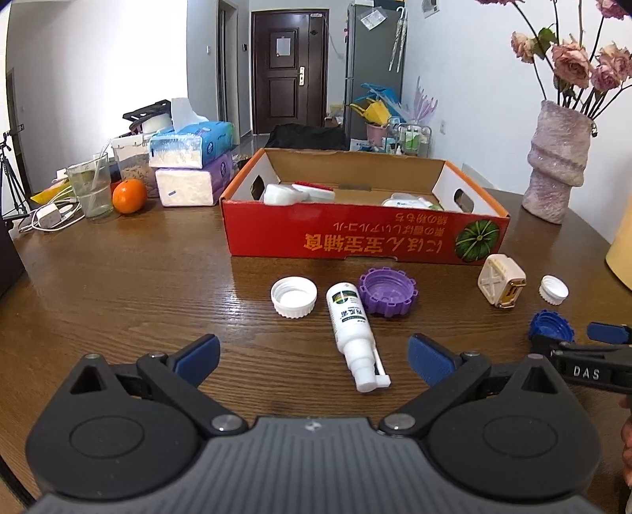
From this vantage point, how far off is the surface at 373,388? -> I'd estimate 0.186 m.
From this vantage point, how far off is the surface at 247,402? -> I'd estimate 0.186 m.
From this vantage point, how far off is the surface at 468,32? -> I'd estimate 1.054 m.
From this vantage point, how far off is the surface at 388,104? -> I'd estimate 2.203 m.
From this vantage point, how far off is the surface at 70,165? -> I'd estimate 2.411 m.
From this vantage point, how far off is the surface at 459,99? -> I'd estimate 1.332 m.
